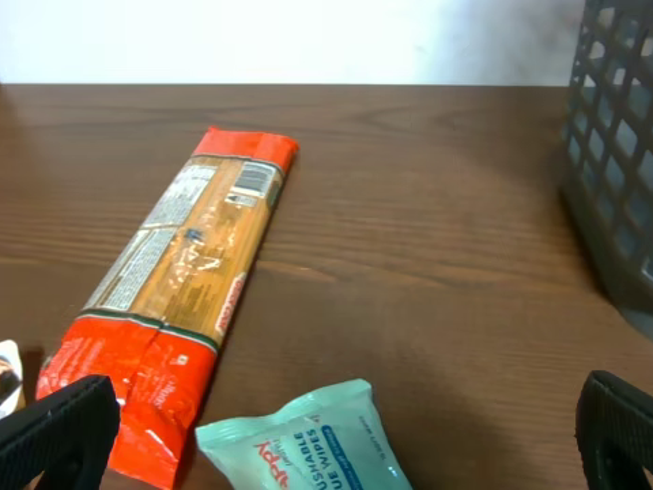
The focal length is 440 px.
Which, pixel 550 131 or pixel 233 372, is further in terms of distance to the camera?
pixel 550 131

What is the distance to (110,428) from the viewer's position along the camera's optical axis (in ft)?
0.316

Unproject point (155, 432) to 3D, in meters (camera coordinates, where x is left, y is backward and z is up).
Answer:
(0.079, -0.202, -0.086)

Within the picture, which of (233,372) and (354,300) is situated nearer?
(233,372)

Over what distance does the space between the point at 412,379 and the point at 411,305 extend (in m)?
0.054

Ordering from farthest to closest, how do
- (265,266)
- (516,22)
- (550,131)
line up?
(516,22) > (550,131) > (265,266)

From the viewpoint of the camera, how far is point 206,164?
1.227ft

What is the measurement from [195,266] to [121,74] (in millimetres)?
449

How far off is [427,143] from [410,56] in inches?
6.50

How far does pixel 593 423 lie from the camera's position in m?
0.079

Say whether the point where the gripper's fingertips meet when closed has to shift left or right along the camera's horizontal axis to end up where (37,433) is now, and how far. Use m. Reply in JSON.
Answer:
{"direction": "left", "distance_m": 0.048}

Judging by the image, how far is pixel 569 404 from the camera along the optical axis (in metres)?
0.085

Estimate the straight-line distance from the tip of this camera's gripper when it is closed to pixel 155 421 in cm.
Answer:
14.3

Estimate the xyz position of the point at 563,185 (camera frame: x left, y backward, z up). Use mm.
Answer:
(-197, -365, 49)

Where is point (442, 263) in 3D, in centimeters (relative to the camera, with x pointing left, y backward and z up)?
(-8.2, -31.3, -1.3)

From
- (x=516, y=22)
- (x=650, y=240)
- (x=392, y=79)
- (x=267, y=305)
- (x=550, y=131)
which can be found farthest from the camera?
(x=392, y=79)

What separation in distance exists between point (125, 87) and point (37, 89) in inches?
5.11

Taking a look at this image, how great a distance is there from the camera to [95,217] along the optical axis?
0.371 meters

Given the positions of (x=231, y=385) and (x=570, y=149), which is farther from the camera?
(x=570, y=149)

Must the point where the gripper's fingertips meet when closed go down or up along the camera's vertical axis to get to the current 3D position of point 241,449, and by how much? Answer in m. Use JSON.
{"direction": "down", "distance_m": 0.050}

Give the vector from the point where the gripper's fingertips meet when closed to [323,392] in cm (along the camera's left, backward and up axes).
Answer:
(0.1, -12.2, -3.9)

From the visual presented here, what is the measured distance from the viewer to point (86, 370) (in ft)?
0.702

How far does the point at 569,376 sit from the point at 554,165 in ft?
0.763

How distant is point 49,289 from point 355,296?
0.703 ft

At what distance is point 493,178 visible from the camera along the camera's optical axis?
0.392 m

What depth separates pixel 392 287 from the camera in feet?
0.972

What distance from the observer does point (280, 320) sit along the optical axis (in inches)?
10.95
